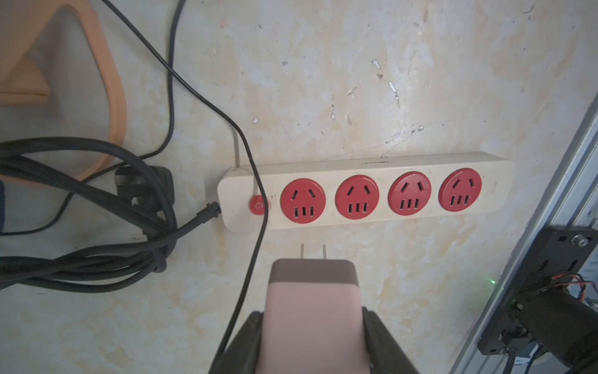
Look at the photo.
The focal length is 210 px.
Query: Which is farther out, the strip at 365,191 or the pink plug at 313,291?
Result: the strip
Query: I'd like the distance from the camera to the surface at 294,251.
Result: approx. 0.222 m
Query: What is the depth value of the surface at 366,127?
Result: approx. 0.181 m
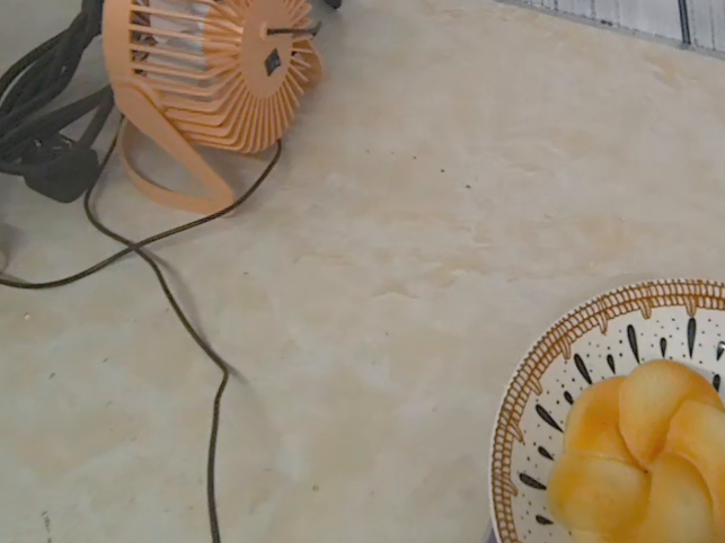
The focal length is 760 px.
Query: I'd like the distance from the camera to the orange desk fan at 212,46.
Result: approx. 0.438 m
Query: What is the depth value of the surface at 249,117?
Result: approx. 0.476 m
